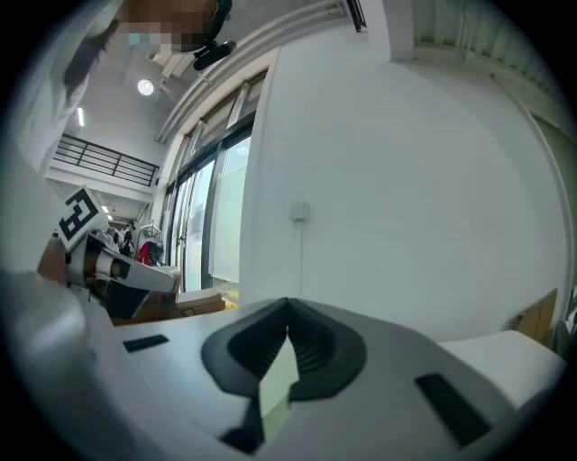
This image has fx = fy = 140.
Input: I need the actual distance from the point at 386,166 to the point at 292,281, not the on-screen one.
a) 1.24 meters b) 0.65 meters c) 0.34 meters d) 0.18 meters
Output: b) 0.65 meters
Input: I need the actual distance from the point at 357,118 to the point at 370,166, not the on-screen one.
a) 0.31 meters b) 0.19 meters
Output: a) 0.31 meters
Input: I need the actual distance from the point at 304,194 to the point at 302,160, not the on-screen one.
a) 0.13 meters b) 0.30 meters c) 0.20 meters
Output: c) 0.20 meters
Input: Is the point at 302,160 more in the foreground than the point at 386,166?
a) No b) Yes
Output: a) No
